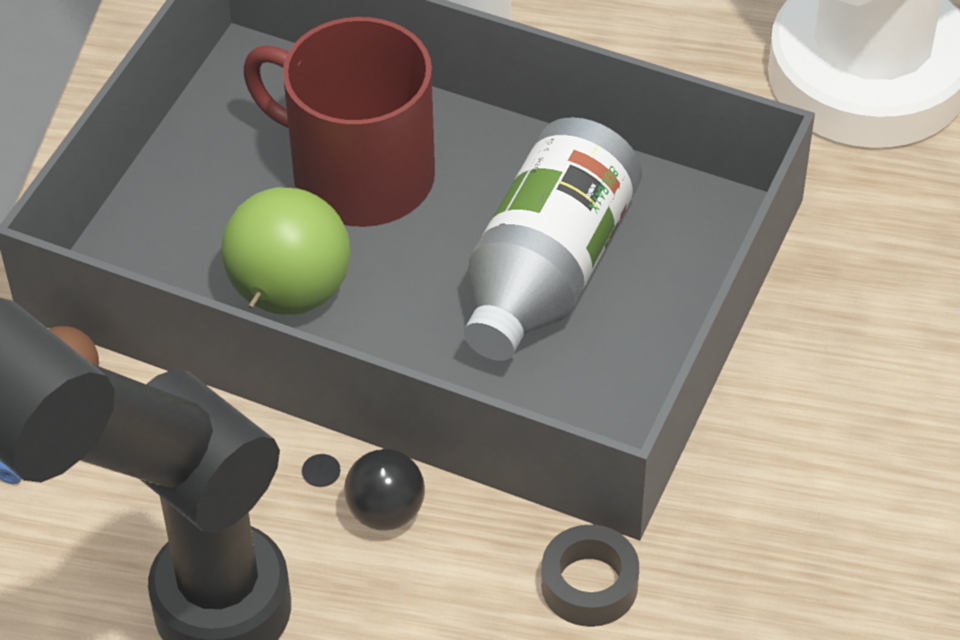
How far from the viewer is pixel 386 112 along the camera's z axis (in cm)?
146.3

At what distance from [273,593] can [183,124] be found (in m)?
0.362

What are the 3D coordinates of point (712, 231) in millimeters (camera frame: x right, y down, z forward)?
(135, -51, 1420)

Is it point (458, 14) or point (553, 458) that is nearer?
point (553, 458)

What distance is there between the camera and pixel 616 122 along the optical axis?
1.448 meters

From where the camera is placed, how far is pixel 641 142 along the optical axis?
1452 millimetres

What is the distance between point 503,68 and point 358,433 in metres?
0.259

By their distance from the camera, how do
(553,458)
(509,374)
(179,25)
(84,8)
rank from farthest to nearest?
(84,8)
(179,25)
(509,374)
(553,458)

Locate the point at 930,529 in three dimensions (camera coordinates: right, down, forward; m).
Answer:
(0.238, 0.111, 1.294)

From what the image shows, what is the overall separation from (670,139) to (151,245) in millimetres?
310

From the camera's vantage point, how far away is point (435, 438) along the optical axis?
4.265 ft

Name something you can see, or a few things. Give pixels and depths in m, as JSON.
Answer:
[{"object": "ball", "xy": [384, 489], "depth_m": 1.266}, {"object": "coin", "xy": [321, 470], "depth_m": 1.319}]

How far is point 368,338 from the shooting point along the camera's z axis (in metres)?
1.373

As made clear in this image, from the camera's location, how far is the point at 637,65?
140.4cm

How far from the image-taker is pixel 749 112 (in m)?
1.394

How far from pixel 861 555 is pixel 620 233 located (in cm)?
25.0

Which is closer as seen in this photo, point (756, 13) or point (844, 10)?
point (844, 10)

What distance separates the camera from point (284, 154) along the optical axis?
4.792 ft
